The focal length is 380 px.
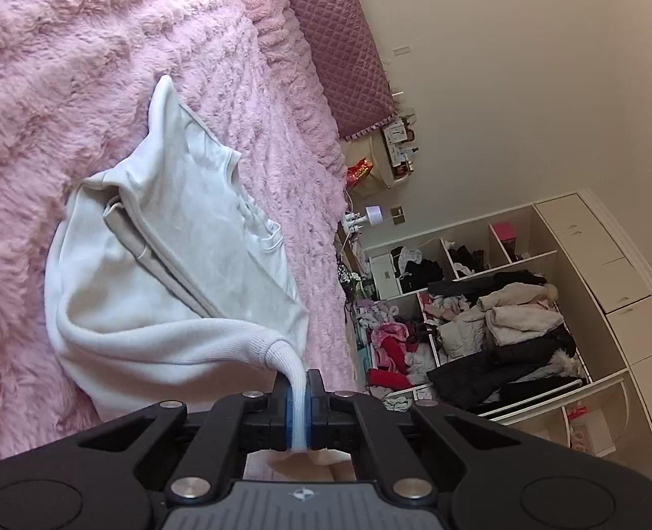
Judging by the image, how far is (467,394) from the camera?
79.99 inches

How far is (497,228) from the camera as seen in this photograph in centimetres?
306.1

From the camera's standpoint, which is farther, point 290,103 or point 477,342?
point 477,342

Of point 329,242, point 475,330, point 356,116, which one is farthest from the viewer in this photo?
point 475,330

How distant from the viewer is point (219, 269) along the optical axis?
0.404 metres

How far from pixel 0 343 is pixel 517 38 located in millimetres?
2835

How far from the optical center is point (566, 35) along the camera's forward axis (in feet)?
6.200

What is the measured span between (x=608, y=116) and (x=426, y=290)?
7.096 ft

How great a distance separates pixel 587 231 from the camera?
2.549m

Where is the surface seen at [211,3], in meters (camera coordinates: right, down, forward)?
(-0.265, -0.643, 0.735)

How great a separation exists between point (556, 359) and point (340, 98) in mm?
2060

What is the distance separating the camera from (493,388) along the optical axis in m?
2.031

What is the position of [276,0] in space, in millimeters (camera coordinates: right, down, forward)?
(-196, -1176, 1373)

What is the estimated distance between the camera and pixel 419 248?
320.3 cm

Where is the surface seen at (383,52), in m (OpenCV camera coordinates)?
(0.374, -1.327, 2.097)

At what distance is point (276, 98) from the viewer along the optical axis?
1.331 m

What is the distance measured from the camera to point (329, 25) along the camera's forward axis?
1714mm

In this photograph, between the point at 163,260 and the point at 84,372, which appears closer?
the point at 84,372

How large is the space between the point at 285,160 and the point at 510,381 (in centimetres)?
188.9

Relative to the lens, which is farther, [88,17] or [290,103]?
[290,103]

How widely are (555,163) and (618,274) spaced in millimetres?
1054

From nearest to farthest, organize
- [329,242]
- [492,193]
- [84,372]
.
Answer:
[84,372] → [329,242] → [492,193]

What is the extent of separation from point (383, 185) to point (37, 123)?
7.784 ft
